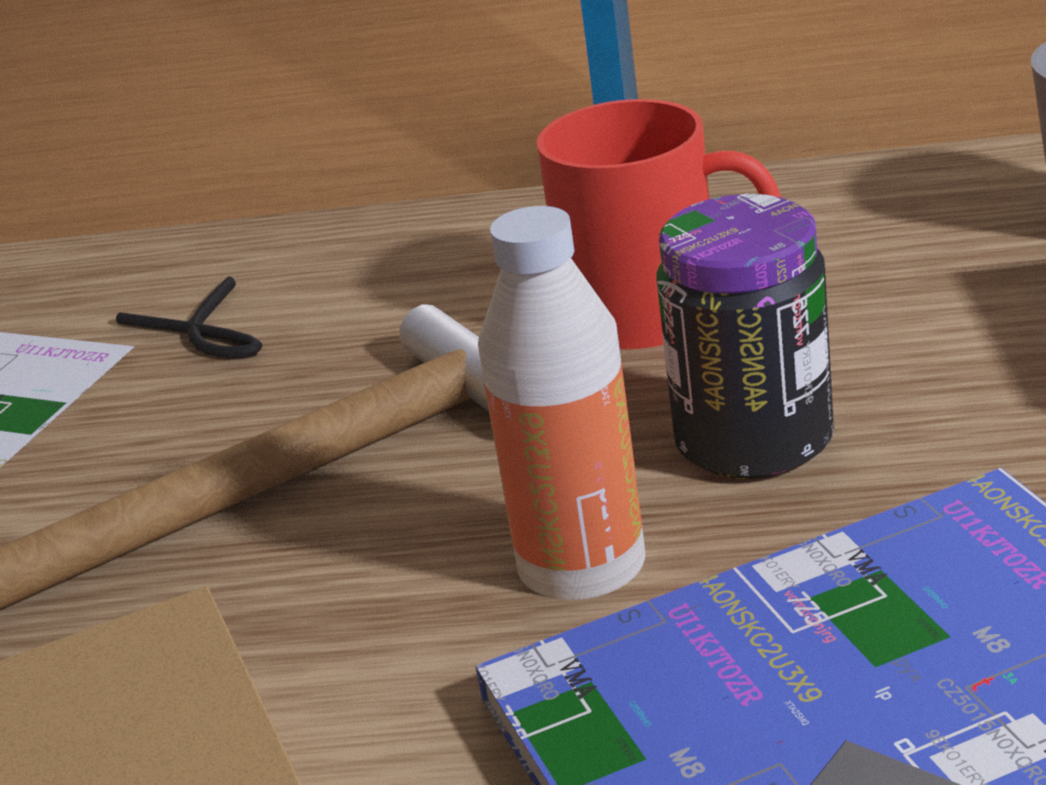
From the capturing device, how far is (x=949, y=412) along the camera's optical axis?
30.84 inches

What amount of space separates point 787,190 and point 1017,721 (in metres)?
0.47

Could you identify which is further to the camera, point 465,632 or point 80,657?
point 465,632

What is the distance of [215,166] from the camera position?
2929mm

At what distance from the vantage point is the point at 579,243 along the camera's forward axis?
850 mm

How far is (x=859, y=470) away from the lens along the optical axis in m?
0.76

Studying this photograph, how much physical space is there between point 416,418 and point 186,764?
10.93 inches

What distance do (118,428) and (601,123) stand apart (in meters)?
0.29

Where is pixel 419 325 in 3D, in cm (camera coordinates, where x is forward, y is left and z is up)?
(87.2, 5.2, 3.4)

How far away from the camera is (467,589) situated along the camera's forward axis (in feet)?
2.37

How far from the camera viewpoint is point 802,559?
2.227ft

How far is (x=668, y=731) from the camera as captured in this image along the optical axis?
60.7 centimetres

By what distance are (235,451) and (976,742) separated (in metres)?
0.36

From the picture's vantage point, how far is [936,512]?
0.69 m

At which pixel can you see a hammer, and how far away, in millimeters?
(254, 460), 790 millimeters

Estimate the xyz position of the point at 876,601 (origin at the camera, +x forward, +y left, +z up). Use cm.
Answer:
(65.1, -13.3, -7.9)

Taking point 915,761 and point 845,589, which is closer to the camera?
point 915,761

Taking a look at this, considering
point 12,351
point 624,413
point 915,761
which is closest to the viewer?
point 915,761
